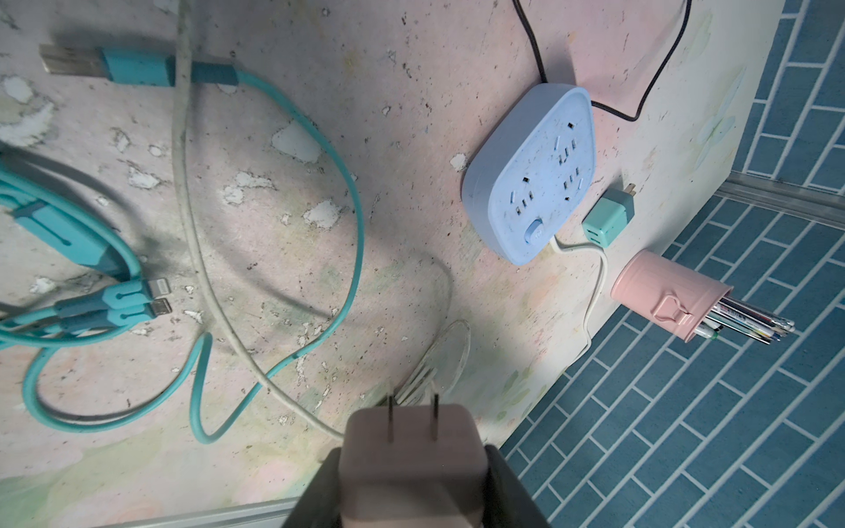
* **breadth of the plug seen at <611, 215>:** 38 millimeters.
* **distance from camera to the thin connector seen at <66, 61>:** 91 millimeters.
